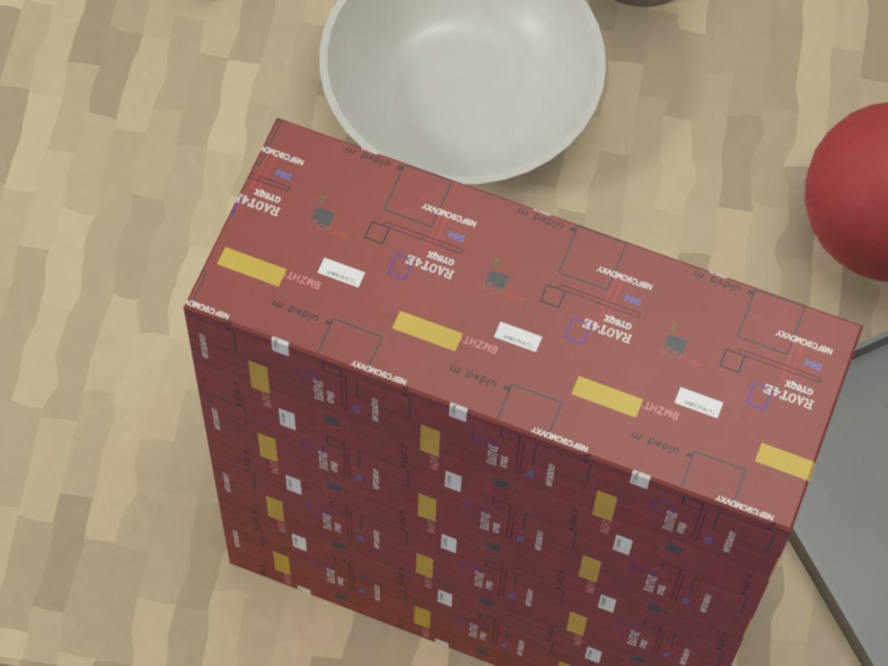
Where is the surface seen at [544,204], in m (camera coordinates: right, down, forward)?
(0.038, -0.049, 0.883)

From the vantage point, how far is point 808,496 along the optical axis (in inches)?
32.70

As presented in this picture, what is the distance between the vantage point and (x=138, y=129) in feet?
2.929

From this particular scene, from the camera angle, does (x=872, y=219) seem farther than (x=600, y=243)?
Yes

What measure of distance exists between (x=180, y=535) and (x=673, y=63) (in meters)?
0.270

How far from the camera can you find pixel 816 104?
90.4 cm

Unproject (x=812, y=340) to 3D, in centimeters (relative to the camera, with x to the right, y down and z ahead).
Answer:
(10.0, 0.2, 63.0)

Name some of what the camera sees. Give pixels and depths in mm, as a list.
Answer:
- box (499, 415): 618 mm

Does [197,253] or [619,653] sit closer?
[619,653]

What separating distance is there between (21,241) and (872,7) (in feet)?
1.138

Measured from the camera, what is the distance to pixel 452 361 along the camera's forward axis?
625 mm

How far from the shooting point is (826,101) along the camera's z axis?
905 mm

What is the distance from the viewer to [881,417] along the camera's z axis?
33.25 inches

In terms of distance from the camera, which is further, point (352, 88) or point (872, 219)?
point (352, 88)

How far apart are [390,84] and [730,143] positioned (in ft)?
0.437

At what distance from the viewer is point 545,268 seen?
0.638m

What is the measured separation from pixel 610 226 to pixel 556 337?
0.256m

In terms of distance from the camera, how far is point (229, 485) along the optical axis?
2.443 feet
